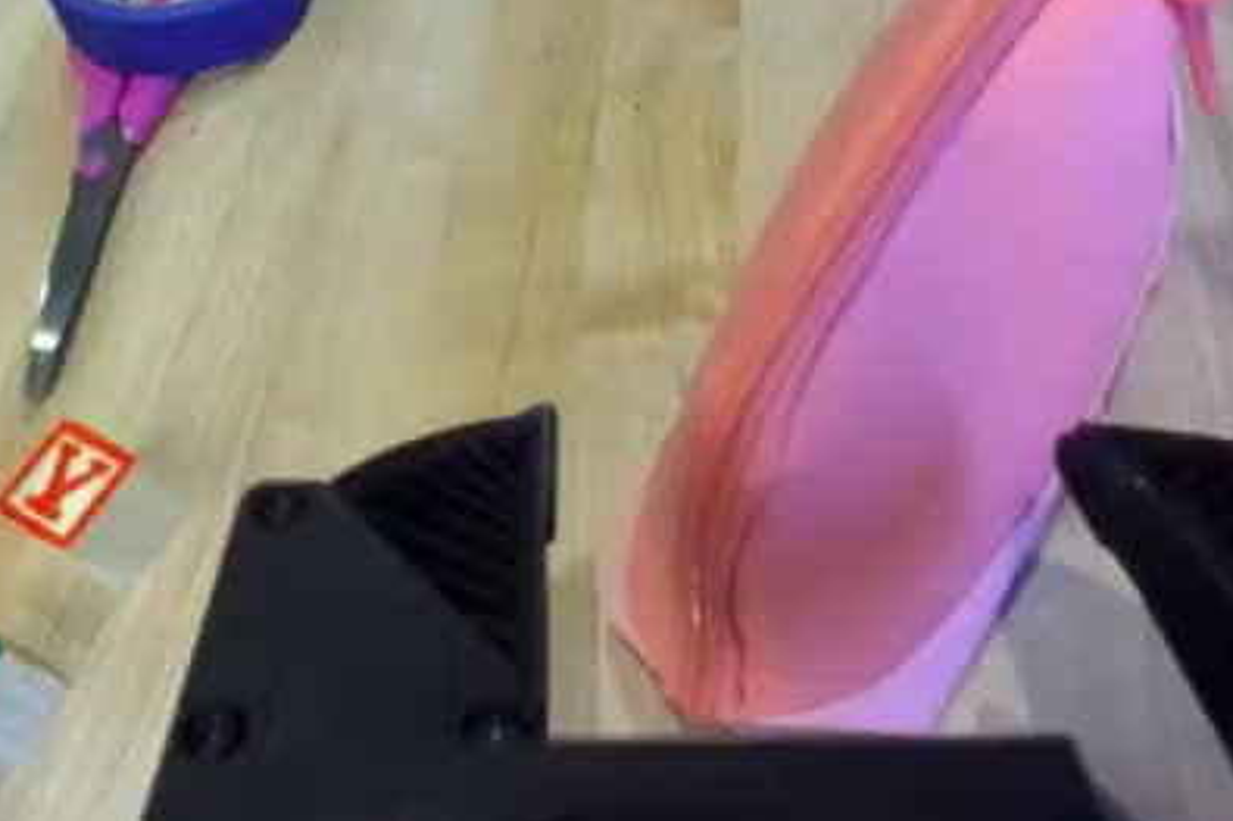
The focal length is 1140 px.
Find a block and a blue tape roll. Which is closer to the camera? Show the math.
Block: at (82, 501), depth ≈ 29.2 cm
Blue tape roll: at (229, 29), depth ≈ 40.4 cm
Depths: 29.2 < 40.4
Closer to the camera: block
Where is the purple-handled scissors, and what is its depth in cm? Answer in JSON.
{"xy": [123, 98], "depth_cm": 40.8}
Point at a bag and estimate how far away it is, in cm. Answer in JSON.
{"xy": [934, 301], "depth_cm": 21.9}
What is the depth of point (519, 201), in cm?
35.9
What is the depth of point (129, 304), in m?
0.37
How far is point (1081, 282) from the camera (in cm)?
24.4
